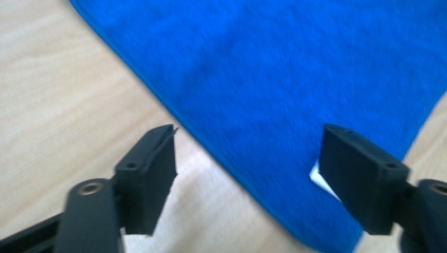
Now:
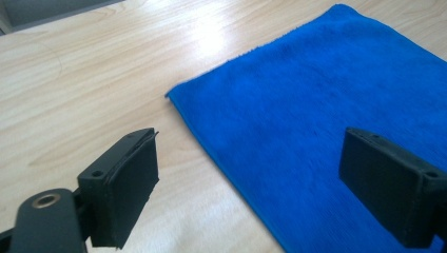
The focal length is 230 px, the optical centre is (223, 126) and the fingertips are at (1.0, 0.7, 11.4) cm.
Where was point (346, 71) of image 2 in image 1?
out of view
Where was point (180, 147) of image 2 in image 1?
[70, 34]
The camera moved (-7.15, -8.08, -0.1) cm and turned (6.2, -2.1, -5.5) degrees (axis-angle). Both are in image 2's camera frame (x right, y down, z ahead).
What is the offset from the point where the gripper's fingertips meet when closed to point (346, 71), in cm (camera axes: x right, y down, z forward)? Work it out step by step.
In image 1: out of view, so can't triangulate
Depth ≈ 25.2 cm
Right of the camera = (x − centre x) × depth ÷ focal length = (346 − 223) × 25.2 ÷ 230 = 13.5 cm
Down from the camera = (y − centre y) × depth ÷ focal length = (71 − 126) × 25.2 ÷ 230 = -6.0 cm
From the fingertips = (right, down, depth) − fingertips = (13.5, -6.0, 25.2) − (1.0, 0.7, 11.4) = (12.5, -6.7, 13.8) cm
If I closed now, would that point be between the fingertips? no
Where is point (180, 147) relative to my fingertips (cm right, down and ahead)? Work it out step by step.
In image 1: (70, 34)
Lens distortion: small
Without the rotation = (70, 34) rotated by (-6.2, 2.1, 5.5) degrees = (95, 51)
Shift in y = 51 − 147 = -96 px
Pixels from centre = 51 − 126 = -75 px
Depth = (focal length × move down − pixels from centre × move ahead) ÷ shift = (230 × (-8.08) − (-75) × (-0.1)) ÷ (-96) = (-1858.4 − 7.5) ÷ (-96) = -1865.9 ÷ (-96) = 19.4 cm
Right of the camera = (x − centre x) × depth ÷ focal length = (180 − 223) × 19.4 ÷ 230 = -3.6 cm
Down from the camera = (y − centre y) × depth ÷ focal length = (147 − 126) × 19.4 ÷ 230 = 1.8 cm
From the fingertips = (right, down, depth) − fingertips = (-3.6, 1.8, 19.4) − (1.0, 0.7, 11.4) = (-4.6, 1.1, 8.0) cm
If I closed now, would that point be between the fingertips? no
